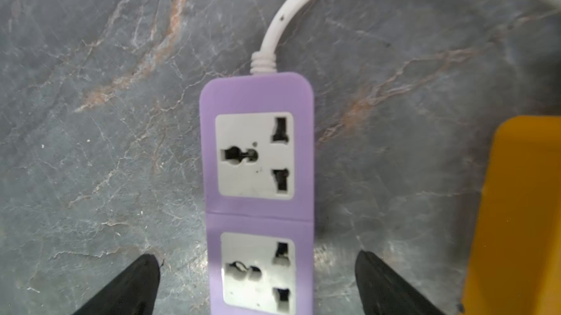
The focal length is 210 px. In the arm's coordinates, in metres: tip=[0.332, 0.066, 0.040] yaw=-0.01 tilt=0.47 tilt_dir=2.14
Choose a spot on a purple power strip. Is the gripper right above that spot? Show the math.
Purple power strip: pixel (274, 92)
Going straight down, the gripper lands at: (256, 256)
Gap right in the picture ≈ 0.008 m
Gap up in the picture ≈ 0.069 m
Picture right, in the arm's axes = (cos(yaw), sin(yaw)) = (cos(-0.01), sin(-0.01)) = (1.000, -0.010)
Picture up, in the arm's axes = (-sin(yaw), cos(yaw)) = (0.010, 1.000)
Move = gap right · picture right + gap up · picture up = 0.008 · (1.000, -0.010) + 0.069 · (0.010, 1.000) = (0.009, 0.069) m
New position = tip + move = (0.332, 0.066) + (0.009, 0.069) = (0.341, 0.135) m
Length of the move = √(0.009² + 0.069²) = 0.070 m
Lined up (within 0.02 m)? 0.070 ≥ 0.02, so no
